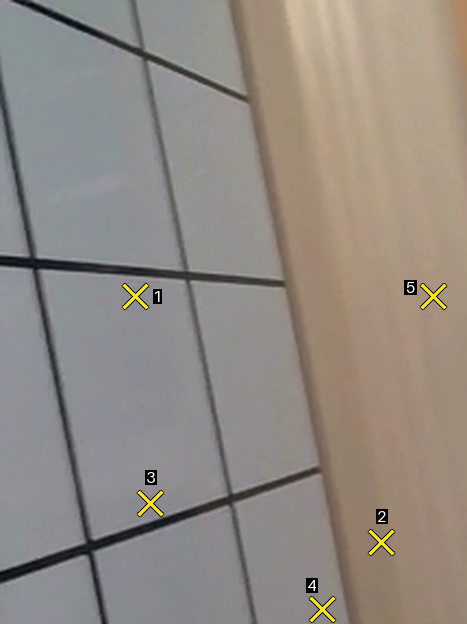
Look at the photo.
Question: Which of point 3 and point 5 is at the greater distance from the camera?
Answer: point 5

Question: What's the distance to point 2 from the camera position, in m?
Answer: 0.48

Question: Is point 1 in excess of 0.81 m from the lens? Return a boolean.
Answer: false

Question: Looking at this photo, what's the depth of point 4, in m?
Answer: 0.43

